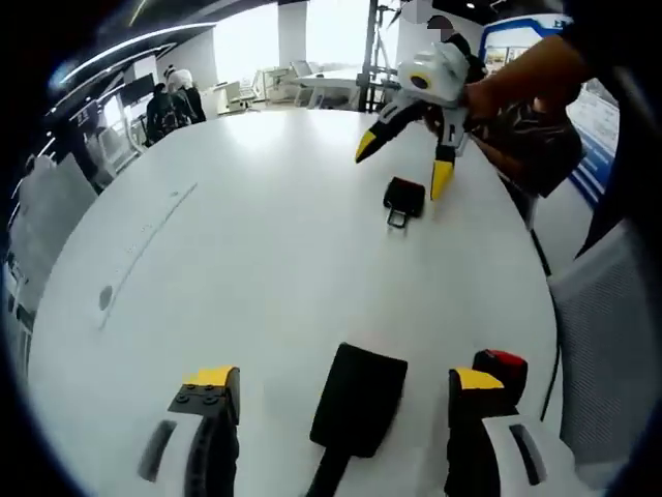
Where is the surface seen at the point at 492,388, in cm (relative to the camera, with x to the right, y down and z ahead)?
(6.7, 5.5, 6.9)

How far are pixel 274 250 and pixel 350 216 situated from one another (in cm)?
10.0

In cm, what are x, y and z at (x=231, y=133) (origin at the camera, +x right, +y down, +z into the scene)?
(-32.3, -38.5, 49.1)

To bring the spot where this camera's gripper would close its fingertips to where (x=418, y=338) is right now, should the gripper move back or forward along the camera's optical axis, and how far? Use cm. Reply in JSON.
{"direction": "forward", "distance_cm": 6.1}

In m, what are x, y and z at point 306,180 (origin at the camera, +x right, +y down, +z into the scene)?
(-0.054, -0.128, 0.311)

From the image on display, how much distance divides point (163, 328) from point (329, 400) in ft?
0.60

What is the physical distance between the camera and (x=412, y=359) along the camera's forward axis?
0.17m

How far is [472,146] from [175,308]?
0.76 m

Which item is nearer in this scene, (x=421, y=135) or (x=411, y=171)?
(x=411, y=171)

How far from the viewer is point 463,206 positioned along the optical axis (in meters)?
0.30

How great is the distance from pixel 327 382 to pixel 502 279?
230mm

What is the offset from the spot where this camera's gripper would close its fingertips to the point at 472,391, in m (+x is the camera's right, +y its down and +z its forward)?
(0.053, -0.004, -0.044)

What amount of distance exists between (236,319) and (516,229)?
0.41m

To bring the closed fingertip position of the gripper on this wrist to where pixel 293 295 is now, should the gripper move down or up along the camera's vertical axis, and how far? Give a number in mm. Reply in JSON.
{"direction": "up", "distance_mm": 31}

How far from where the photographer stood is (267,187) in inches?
11.82

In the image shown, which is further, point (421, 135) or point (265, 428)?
point (421, 135)

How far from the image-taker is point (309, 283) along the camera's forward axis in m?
0.21

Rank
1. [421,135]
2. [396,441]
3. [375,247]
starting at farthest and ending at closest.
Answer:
[421,135] > [375,247] > [396,441]

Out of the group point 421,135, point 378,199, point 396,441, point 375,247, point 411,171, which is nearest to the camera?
point 396,441

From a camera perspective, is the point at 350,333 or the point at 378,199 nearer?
the point at 350,333

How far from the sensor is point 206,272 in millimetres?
209

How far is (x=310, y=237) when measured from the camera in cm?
24.1

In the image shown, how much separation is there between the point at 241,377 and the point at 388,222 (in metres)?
0.23

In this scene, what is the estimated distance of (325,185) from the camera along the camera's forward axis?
304 mm

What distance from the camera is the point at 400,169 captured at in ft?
1.14

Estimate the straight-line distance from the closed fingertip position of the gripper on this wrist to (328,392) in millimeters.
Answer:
32

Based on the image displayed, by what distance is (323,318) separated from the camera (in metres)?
0.19
